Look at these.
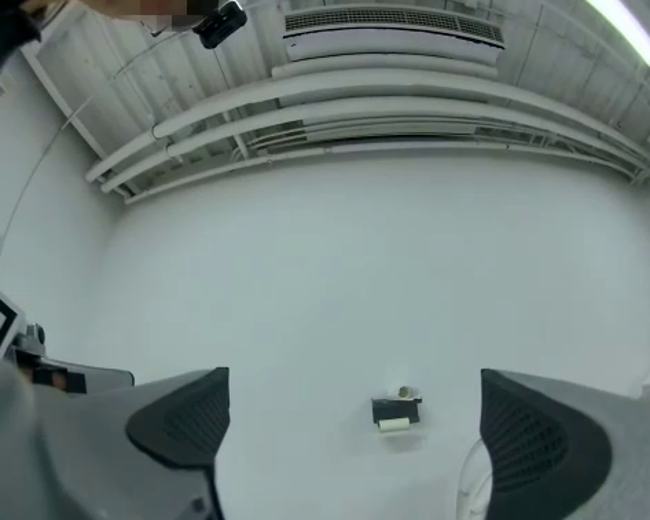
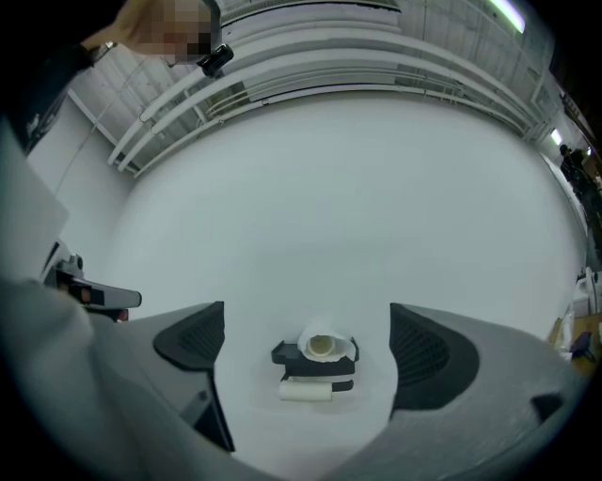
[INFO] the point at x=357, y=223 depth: 43 cm
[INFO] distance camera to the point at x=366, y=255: 38 cm
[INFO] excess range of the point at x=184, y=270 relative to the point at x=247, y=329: 13 cm
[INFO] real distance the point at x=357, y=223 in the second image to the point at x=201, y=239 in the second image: 61 cm
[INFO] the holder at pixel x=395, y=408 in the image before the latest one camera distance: 55 cm
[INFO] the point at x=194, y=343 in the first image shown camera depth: 90 cm
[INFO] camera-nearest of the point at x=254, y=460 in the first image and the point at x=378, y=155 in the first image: the point at x=254, y=460 in the first image
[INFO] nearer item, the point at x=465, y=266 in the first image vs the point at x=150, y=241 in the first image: the point at x=465, y=266 in the first image
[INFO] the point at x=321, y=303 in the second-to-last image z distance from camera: 89 cm
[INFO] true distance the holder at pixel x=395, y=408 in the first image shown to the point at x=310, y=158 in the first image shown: 148 cm
